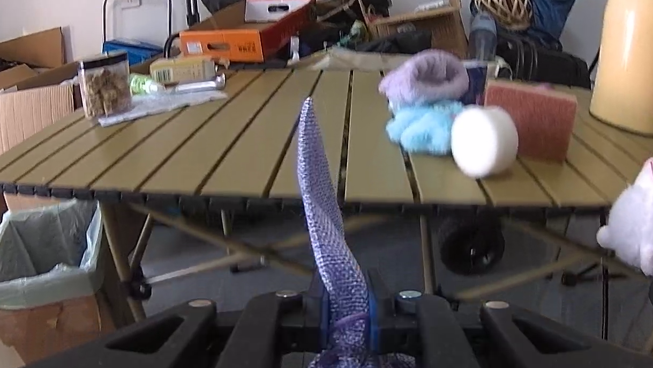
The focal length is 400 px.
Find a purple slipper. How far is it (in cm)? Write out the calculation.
Location: (425, 77)
Edge pixels: (417, 53), (428, 104)
Span in the image = sqrt((428 - 417)**2 + (104 - 53)**2) = 52 px
Real span ~ 5.6 cm
Depth = focal length * real span / span in the image = 400 * 5.6 / 52 = 43.1 cm
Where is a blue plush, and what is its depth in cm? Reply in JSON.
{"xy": [419, 133], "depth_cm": 38.1}
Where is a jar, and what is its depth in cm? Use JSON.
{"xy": [103, 85], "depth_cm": 50.4}
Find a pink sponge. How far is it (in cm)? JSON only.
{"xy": [532, 125], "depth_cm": 38.0}
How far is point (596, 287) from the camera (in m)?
0.894
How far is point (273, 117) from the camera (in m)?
0.497
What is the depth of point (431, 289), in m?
0.469
